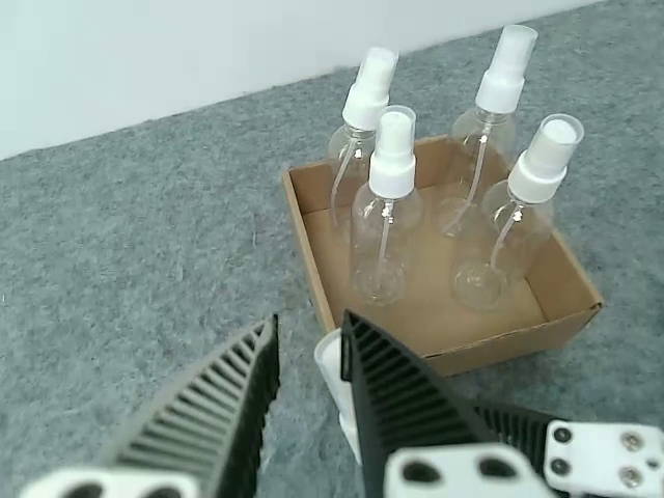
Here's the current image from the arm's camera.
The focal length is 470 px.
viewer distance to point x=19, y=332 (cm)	29.8
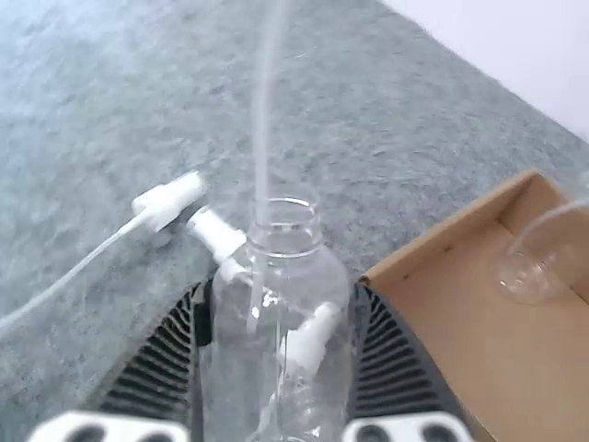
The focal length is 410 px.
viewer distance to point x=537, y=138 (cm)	44.3
